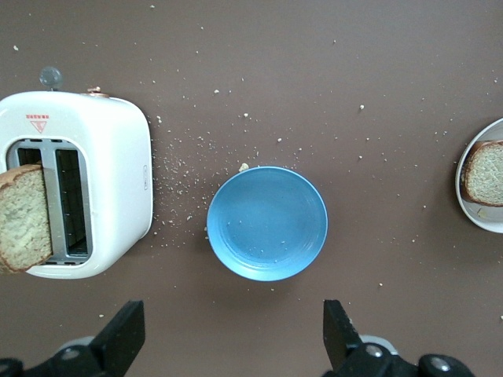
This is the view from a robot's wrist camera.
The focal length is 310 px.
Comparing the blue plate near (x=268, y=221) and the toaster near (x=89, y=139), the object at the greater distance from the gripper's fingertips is the blue plate.
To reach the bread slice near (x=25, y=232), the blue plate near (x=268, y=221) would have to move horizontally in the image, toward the left.
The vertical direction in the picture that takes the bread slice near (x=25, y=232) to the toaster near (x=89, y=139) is up.
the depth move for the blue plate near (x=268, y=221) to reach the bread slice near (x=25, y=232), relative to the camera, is closer
